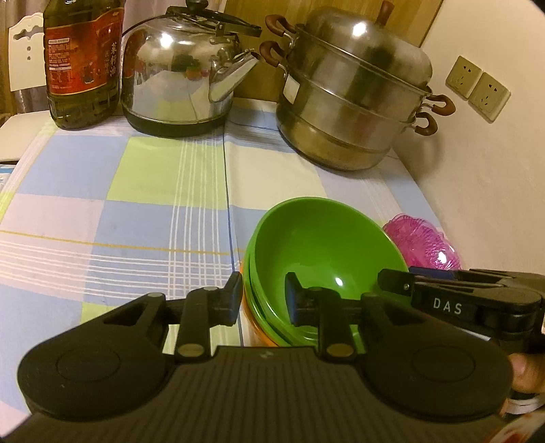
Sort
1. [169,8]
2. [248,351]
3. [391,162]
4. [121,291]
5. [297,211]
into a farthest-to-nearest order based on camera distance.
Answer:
[391,162] > [169,8] > [121,291] > [297,211] > [248,351]

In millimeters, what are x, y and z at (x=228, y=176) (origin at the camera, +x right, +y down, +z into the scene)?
(-59, -63, 399)

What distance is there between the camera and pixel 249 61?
31.2 cm

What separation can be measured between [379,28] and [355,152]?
0.755 feet

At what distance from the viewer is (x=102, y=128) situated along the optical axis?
389 mm

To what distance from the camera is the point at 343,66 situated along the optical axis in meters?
0.33

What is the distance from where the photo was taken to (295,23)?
0.44 m

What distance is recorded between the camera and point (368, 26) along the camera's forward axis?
0.29 meters

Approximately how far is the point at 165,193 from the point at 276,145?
0.780 feet

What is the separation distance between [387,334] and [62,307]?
1.001 ft

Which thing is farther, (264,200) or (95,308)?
(264,200)

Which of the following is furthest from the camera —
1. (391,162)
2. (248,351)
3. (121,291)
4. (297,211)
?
(391,162)

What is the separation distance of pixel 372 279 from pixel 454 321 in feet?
0.36

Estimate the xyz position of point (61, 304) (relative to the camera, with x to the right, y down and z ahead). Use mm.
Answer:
(-230, 100, 203)

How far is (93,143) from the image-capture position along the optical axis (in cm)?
36.2

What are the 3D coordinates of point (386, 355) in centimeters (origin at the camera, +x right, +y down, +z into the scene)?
(3.2, 3.7, 5.4)

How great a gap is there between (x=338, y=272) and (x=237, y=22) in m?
0.47

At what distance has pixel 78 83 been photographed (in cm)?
30.1

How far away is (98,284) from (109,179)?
0.17 m

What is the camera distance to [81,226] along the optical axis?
270 millimetres

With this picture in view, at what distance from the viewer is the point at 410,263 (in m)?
0.36

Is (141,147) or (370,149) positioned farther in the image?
(370,149)

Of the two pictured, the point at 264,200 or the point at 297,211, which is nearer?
the point at 297,211
